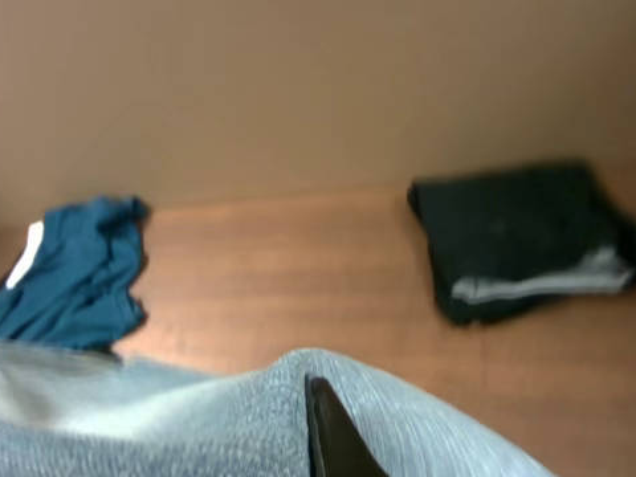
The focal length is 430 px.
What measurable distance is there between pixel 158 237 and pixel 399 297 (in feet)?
1.64

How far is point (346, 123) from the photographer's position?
698 millimetres

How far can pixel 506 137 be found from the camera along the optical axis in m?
0.69

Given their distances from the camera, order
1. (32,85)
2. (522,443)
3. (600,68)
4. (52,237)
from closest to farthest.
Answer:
(522,443) < (600,68) < (32,85) < (52,237)

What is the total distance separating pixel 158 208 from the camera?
3.011 feet

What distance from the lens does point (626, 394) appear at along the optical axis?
489 mm

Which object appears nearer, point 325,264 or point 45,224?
point 325,264

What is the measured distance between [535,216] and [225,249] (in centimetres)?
51.3

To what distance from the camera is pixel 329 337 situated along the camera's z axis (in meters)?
0.62

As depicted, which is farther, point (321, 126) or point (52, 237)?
point (52, 237)

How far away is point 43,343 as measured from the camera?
697 millimetres

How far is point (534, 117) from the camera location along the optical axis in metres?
0.66

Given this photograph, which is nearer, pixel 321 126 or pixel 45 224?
pixel 321 126

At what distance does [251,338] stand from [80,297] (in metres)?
0.33

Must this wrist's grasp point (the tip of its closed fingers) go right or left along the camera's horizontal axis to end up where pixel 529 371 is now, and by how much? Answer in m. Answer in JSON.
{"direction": "right", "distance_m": 0.261}

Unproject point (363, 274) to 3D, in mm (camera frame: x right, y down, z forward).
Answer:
(72, 57, 681)

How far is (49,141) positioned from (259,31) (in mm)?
474

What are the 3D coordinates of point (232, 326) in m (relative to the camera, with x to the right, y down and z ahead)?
(-0.134, 0.138, 0.672)

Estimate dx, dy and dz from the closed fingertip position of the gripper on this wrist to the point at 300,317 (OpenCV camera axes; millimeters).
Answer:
(-25, 85, 560)

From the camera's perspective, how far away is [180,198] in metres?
0.88

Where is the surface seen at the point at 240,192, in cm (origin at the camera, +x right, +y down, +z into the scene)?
(-15.5, -9.1, 85.6)

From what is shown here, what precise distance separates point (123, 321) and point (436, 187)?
1.834ft

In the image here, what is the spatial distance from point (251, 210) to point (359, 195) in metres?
0.21

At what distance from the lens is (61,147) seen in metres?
0.79

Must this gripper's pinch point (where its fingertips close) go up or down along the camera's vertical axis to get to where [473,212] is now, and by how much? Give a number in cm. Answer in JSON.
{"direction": "up", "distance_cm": 7.3}

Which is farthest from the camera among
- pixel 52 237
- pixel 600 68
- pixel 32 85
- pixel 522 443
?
pixel 52 237

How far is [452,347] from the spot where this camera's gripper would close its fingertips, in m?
0.52
